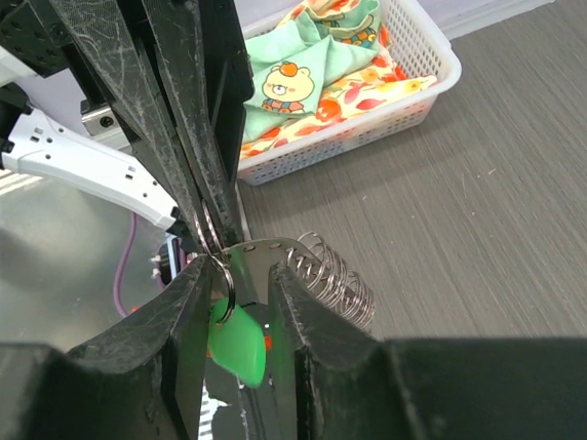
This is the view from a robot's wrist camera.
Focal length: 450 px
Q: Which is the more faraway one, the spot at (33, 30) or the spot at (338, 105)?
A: the spot at (338, 105)
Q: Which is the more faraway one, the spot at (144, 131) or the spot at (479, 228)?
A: the spot at (479, 228)
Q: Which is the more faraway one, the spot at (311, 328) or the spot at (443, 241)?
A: the spot at (443, 241)
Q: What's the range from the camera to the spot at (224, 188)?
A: roughly 142 mm
